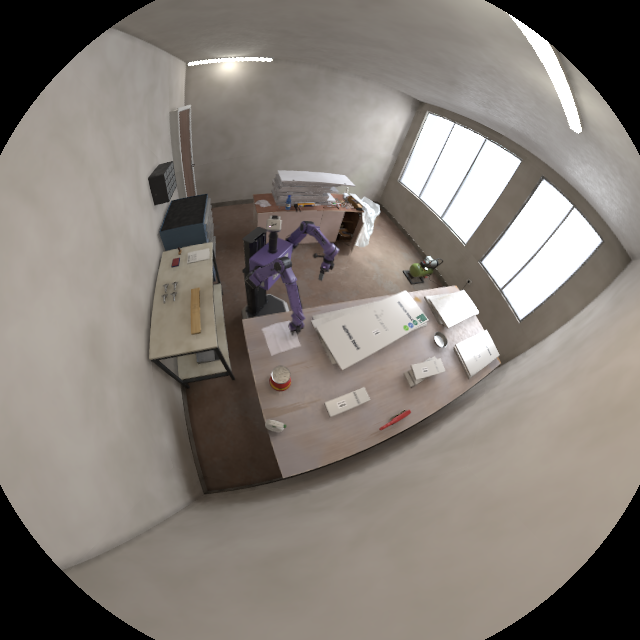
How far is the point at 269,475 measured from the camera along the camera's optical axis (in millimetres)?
1557

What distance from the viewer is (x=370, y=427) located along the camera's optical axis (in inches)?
50.11

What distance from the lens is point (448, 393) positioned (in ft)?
4.945

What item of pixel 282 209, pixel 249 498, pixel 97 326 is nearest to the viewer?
pixel 97 326

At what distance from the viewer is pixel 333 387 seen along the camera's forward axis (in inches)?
54.28

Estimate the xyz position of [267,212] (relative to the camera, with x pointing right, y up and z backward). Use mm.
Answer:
(-670, 1372, -2483)

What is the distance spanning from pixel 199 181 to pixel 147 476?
4097 millimetres

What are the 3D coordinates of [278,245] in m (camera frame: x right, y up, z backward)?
(-0.309, 0.555, -1.531)

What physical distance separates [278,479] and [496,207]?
4204 mm

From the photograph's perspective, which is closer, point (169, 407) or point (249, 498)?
point (249, 498)

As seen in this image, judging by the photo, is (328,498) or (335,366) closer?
(328,498)

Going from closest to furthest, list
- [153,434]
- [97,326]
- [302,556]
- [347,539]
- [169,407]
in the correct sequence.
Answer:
[302,556] → [347,539] → [97,326] → [153,434] → [169,407]

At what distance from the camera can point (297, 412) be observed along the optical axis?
4.088 ft

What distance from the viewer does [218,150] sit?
2.515 metres

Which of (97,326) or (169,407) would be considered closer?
(97,326)

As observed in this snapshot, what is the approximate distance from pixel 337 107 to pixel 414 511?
4.602 metres

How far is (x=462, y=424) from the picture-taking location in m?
1.072

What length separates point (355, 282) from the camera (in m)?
2.996

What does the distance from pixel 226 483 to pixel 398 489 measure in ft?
5.249

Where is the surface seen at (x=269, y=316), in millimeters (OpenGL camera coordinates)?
(-371, 26, -1566)

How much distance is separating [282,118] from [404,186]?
274.7 centimetres

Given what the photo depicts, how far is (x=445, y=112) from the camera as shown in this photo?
2.048 metres

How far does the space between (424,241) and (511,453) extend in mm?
4019
